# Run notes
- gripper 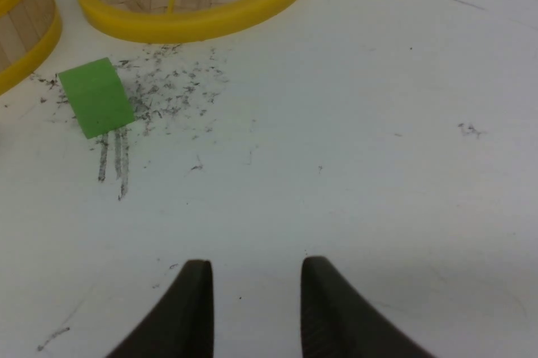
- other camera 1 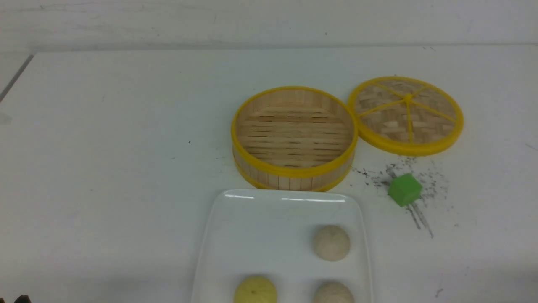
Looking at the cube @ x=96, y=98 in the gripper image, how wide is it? 3.5 cm
